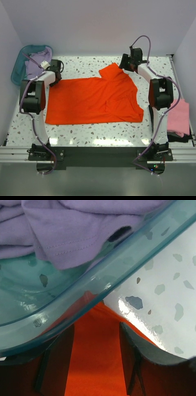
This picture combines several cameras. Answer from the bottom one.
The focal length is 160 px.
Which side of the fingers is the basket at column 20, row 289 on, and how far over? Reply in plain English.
Probably 7.1 cm left.
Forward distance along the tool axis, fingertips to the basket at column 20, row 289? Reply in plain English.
Roughly 2.6 cm.
